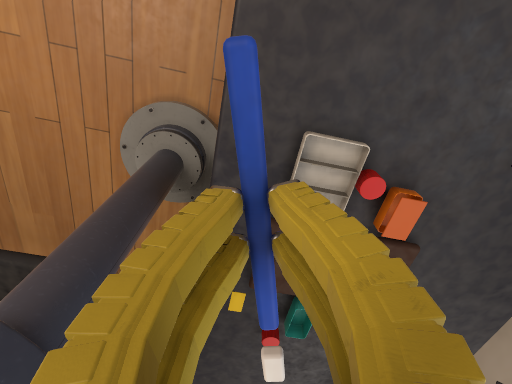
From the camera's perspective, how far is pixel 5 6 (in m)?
1.095

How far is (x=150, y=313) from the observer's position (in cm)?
7.3

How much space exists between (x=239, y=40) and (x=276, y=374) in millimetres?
228

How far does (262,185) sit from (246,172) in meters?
0.011

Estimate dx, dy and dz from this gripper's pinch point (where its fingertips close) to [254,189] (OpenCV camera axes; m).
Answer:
(-0.002, -0.018, -0.013)

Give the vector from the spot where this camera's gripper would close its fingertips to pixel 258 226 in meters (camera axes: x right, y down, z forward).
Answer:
(0.000, 0.002, -0.003)

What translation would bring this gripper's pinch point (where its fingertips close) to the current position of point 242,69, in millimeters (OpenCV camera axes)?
(-7, -67, -39)

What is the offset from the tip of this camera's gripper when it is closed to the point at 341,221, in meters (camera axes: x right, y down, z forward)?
(0.031, -0.006, -0.046)

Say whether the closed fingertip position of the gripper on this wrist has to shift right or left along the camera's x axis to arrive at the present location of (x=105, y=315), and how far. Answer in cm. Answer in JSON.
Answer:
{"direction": "left", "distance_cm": 4.2}

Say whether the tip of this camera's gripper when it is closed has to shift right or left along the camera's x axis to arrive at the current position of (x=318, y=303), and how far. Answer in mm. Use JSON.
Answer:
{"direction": "right", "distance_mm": 24}

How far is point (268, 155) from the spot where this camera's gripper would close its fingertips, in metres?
0.492

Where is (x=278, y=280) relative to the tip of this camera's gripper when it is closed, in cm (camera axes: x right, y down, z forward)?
(6.5, 24.5, 63.2)

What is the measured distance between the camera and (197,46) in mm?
1154

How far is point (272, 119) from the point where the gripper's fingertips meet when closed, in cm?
47.7

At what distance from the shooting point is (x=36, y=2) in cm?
108.7

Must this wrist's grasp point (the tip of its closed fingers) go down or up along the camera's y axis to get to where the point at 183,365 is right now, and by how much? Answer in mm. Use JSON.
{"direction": "down", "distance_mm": 42}

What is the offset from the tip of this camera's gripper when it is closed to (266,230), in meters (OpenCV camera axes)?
(0.005, 0.004, -0.001)

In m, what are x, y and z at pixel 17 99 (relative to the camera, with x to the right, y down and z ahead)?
(-1.149, -0.446, 1.268)

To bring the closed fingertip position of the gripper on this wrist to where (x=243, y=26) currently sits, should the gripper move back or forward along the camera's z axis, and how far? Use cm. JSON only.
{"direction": "forward", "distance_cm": 35.9}
